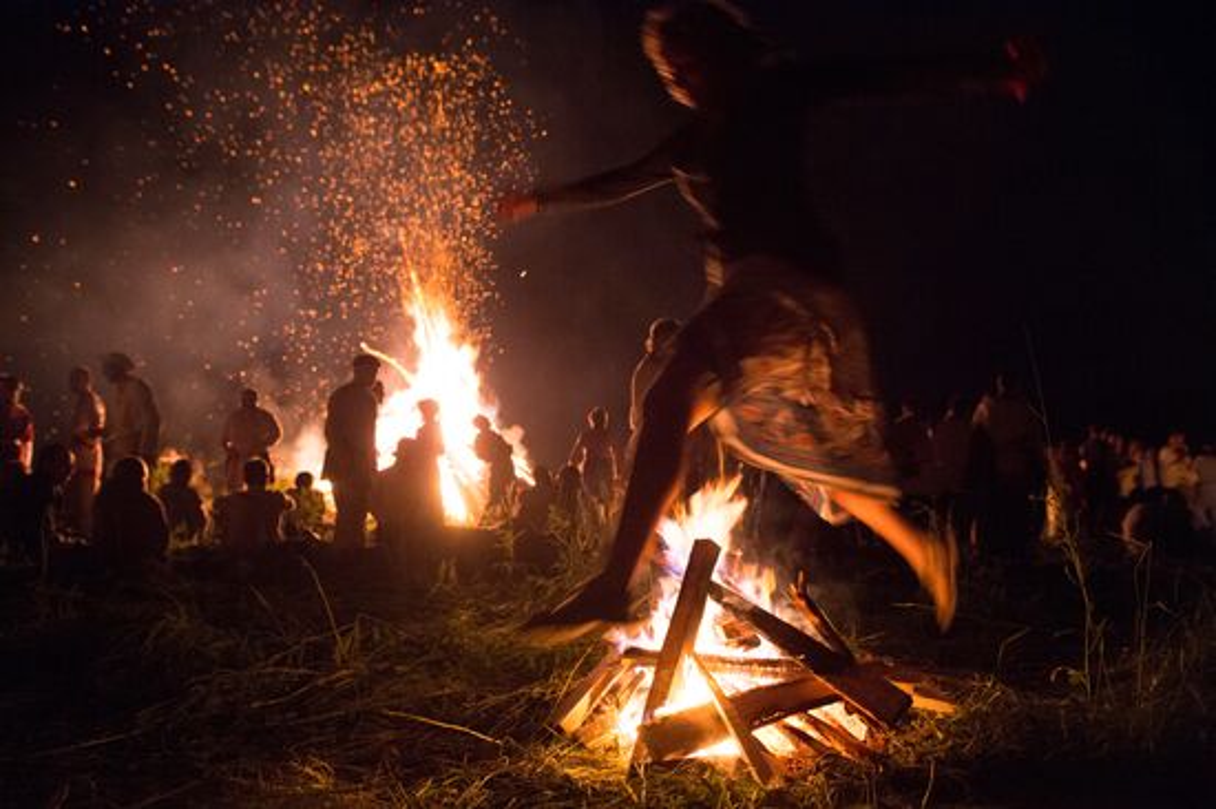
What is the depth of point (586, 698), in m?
2.92
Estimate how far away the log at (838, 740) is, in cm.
273.2
